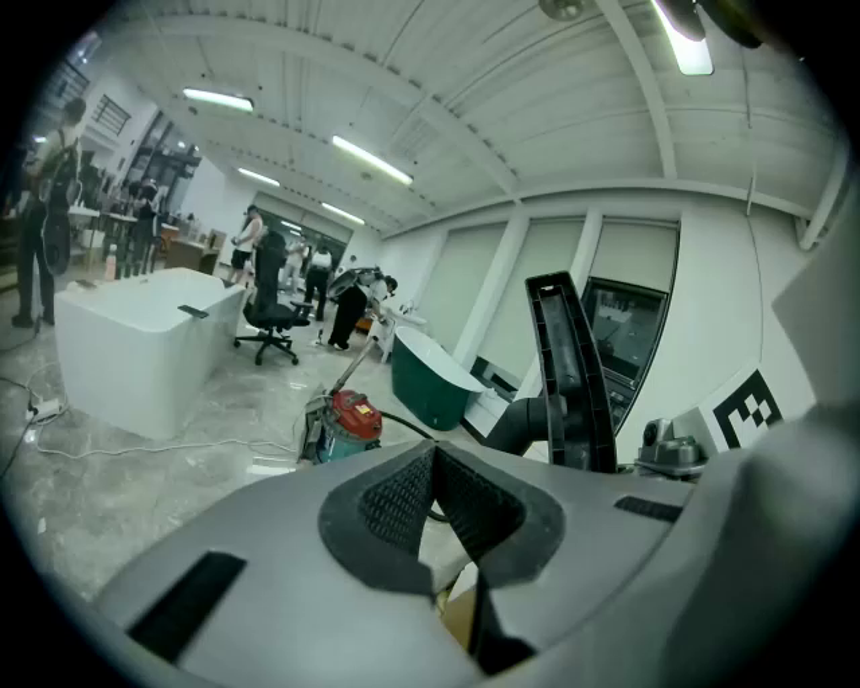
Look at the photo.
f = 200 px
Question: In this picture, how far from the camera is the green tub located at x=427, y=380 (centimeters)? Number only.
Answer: 180.2

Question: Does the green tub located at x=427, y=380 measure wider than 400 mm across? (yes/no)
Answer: Yes.

